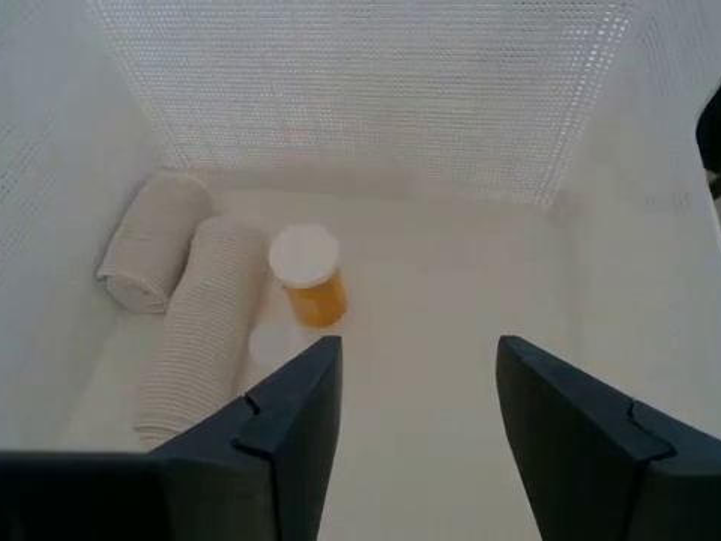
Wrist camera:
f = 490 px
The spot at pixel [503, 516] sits 27.7 cm from the camera.
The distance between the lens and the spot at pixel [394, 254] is 38.5 cm.
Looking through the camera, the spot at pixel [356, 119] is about 36.5 cm away.
